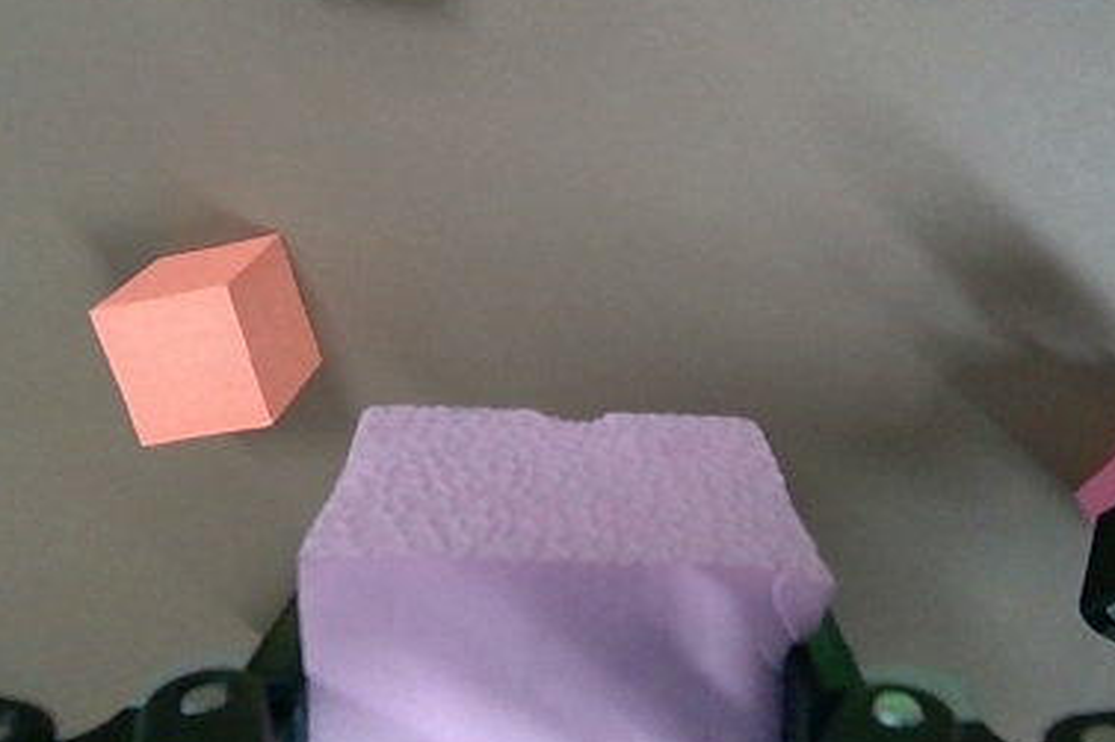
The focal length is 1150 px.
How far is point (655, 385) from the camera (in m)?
0.504
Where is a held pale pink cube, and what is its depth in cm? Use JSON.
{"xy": [542, 625], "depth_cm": 12.5}
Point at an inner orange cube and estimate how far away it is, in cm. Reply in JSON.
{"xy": [205, 335], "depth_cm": 44.9}
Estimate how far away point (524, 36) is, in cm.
46.5
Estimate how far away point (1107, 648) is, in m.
0.524
